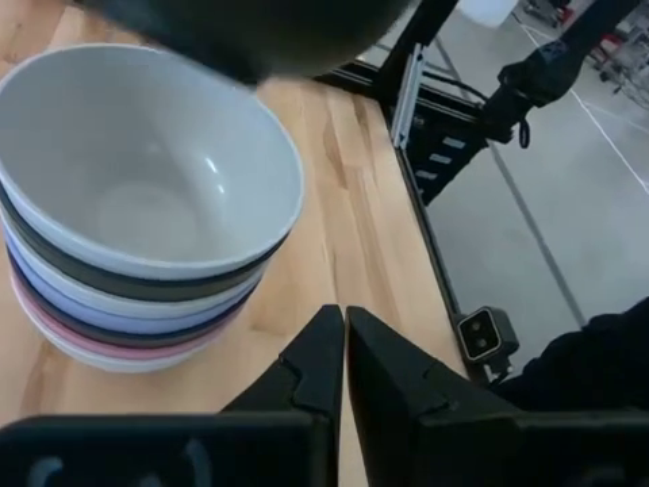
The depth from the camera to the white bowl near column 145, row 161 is 285 mm.
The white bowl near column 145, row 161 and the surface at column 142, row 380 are 156 mm apart.
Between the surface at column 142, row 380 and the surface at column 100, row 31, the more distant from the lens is the surface at column 100, row 31.
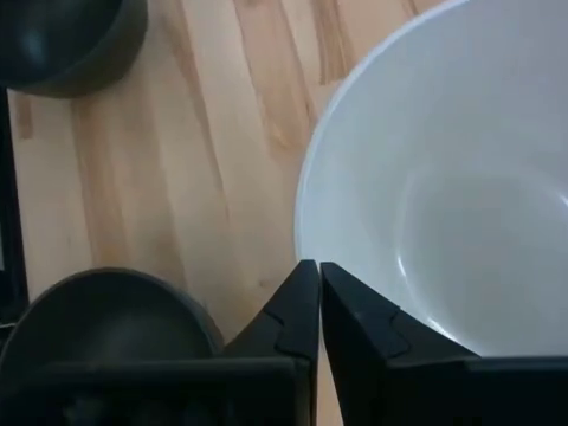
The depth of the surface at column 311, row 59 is 314 mm.
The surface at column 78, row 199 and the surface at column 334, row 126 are 286 mm apart.
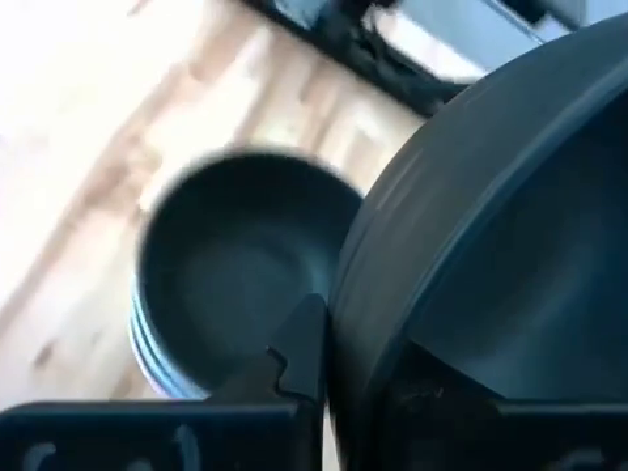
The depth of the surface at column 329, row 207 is 273 mm.
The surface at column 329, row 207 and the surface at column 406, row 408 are 220 mm apart.
